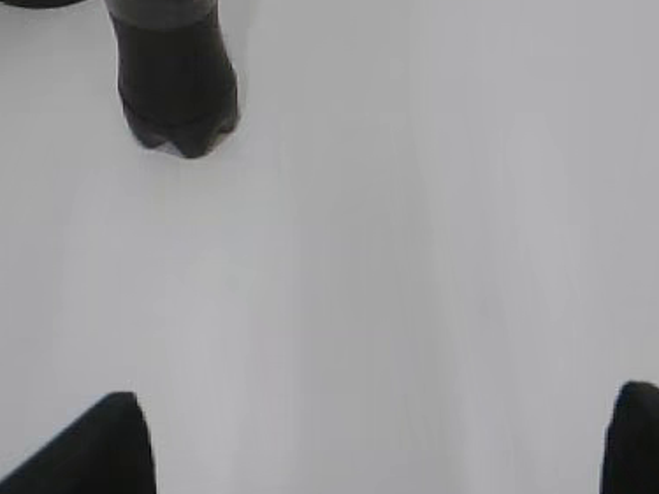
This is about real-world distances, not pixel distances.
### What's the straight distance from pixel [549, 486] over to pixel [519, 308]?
9.3 centimetres

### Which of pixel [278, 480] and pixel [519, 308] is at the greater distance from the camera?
pixel [519, 308]

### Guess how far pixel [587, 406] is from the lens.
38.4 centimetres

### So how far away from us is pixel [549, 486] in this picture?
36.1 centimetres

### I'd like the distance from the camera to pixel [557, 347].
40.5 centimetres

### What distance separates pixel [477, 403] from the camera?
38.6 centimetres

